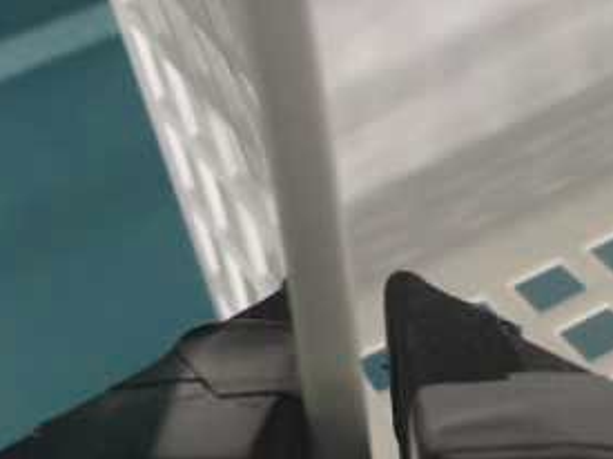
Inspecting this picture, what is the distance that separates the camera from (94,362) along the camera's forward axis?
0.570 metres

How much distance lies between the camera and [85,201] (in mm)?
548

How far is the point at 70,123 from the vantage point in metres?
0.535

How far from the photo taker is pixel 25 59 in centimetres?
52.0

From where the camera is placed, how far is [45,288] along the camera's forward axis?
21.74 inches
